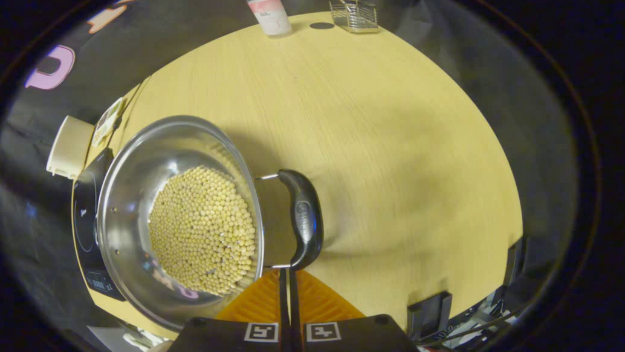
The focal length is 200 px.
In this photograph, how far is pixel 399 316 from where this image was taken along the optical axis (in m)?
0.151

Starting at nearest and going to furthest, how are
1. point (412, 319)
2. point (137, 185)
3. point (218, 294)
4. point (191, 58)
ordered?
1. point (412, 319)
2. point (218, 294)
3. point (137, 185)
4. point (191, 58)

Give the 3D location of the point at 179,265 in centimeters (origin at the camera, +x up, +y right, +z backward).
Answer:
(-13.8, -18.0, -19.3)

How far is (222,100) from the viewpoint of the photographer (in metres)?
0.268

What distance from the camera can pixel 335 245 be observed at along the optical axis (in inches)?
7.35

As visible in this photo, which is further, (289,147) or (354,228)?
(289,147)

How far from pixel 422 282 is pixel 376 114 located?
233mm

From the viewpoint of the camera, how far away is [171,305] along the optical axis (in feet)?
0.481

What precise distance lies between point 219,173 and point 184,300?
0.687 ft

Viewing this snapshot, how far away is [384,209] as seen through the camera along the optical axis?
19.2 cm

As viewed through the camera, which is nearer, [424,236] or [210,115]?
[424,236]

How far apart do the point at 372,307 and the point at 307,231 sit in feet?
0.476

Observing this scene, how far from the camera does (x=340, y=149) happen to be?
8.55 inches

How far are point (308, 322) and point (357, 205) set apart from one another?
0.144 m

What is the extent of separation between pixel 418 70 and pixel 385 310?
1.289 feet

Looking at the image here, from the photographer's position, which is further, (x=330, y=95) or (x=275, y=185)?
(x=330, y=95)

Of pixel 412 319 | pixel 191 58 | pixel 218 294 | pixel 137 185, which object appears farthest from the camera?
pixel 191 58

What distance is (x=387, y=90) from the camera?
236 millimetres

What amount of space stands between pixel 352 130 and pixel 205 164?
0.191 meters

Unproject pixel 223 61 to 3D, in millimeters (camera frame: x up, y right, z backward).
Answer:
(281, -171, -309)

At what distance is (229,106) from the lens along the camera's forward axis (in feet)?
0.855

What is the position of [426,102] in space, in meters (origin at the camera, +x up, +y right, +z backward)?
(0.121, 0.166, -0.225)

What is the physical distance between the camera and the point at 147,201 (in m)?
0.218
